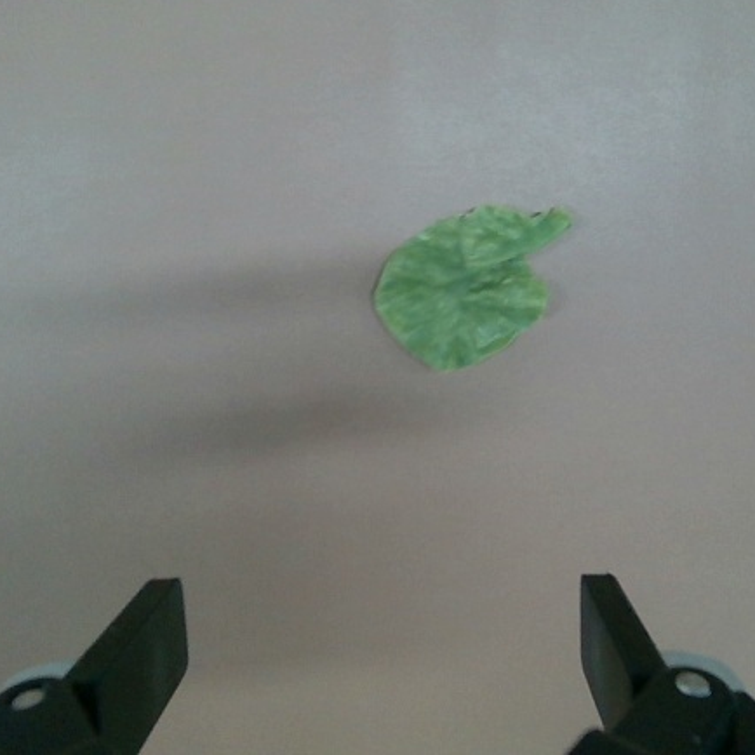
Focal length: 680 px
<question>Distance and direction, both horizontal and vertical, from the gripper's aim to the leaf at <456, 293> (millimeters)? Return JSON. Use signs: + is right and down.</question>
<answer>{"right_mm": 34, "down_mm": -56}</answer>
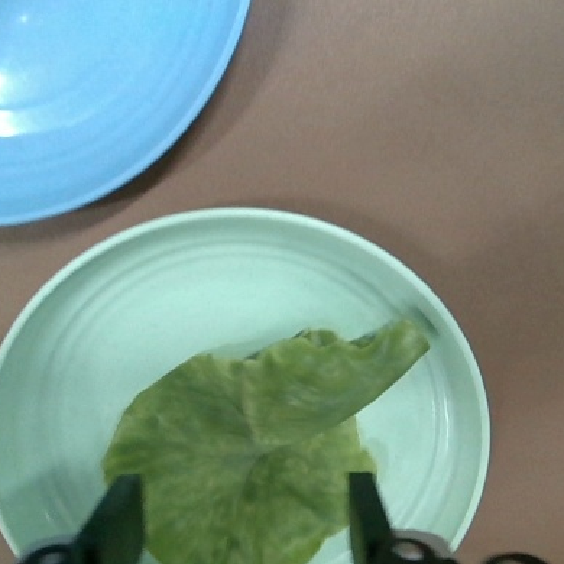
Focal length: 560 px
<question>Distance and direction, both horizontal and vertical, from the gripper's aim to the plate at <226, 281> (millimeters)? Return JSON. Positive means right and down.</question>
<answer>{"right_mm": -10, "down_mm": -57}</answer>
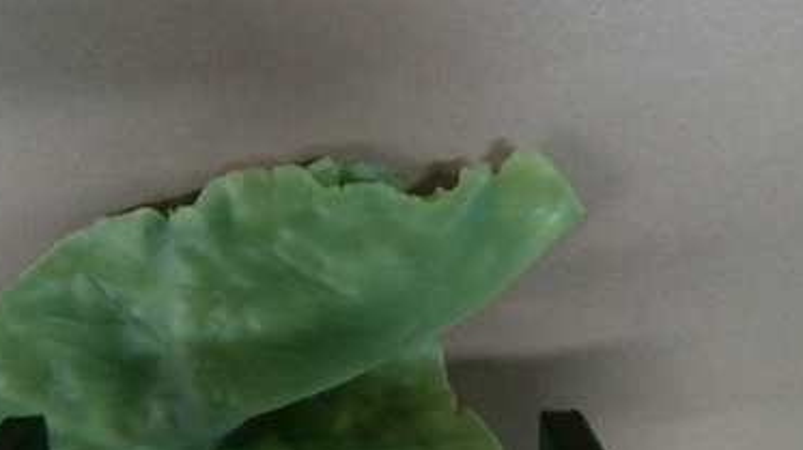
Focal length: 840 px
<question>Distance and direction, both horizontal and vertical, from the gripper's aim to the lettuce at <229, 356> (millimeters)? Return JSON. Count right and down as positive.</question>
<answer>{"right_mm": -12, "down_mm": -17}</answer>
